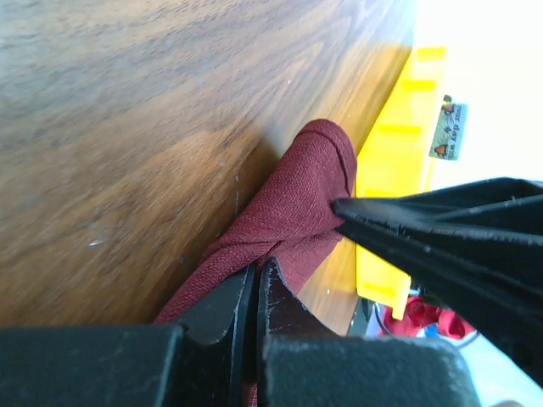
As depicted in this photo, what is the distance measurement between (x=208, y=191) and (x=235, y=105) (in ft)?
0.12

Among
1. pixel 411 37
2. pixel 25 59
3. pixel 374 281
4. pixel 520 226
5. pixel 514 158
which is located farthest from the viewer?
pixel 514 158

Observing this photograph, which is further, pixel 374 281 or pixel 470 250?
pixel 374 281

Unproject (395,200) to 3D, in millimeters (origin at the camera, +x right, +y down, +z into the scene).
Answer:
(52, -2, 145)

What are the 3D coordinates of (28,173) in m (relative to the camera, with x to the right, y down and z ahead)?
(-0.053, -0.007, 0.070)

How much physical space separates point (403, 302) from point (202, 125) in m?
0.37

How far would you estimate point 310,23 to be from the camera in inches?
6.99

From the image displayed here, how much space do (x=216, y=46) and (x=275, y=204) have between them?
61 millimetres

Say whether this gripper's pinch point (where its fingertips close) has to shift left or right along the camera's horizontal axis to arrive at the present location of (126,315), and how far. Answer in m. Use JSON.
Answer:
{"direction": "left", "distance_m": 0.038}

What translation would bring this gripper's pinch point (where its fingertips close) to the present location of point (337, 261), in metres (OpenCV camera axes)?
(0.068, 0.030, 0.178)

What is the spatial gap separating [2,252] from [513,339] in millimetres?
137

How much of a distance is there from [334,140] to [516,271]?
8.3cm

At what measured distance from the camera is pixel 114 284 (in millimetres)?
94

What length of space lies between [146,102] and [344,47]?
0.18m

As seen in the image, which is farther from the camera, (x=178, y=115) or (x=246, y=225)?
(x=246, y=225)

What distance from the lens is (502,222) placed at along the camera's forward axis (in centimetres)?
12.4

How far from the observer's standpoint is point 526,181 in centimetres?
13.5

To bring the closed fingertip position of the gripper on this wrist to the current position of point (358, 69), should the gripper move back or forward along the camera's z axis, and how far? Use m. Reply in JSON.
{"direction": "forward", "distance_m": 0.125}

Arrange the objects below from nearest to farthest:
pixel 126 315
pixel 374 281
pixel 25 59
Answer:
pixel 25 59 < pixel 126 315 < pixel 374 281

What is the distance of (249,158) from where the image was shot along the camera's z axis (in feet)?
0.48

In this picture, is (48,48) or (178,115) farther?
(178,115)

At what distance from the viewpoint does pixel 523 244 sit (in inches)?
3.73

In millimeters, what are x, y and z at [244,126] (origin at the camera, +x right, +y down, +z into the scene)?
(-14, -33, 139)

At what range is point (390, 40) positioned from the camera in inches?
14.46

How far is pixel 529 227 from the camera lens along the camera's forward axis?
123 millimetres

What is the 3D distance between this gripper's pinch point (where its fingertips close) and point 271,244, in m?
0.02

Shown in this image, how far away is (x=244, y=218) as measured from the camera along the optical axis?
0.13m
